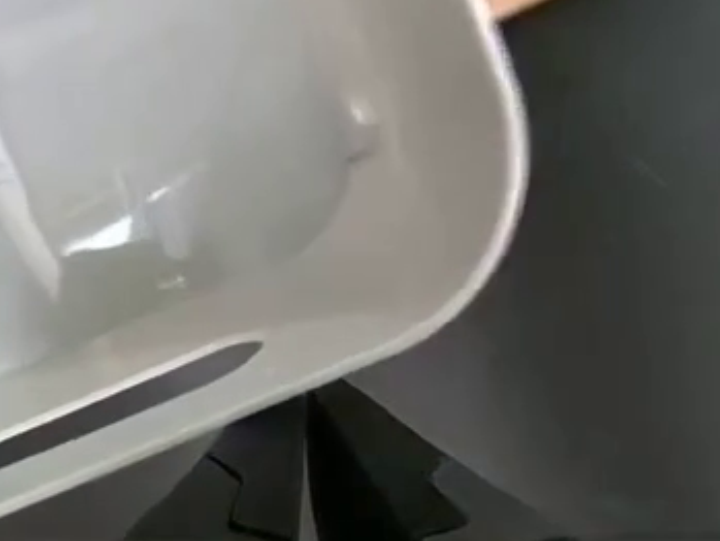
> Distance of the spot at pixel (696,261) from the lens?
Approximately 34.2 centimeters.
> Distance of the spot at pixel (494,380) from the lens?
Approximately 33.5 centimeters.
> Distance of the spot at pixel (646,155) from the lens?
Approximately 33.3 centimeters.
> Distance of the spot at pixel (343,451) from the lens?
Approximately 8.2 centimeters.
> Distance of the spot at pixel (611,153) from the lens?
Approximately 33.0 centimeters.
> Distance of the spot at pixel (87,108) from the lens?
Approximately 19.5 centimeters.
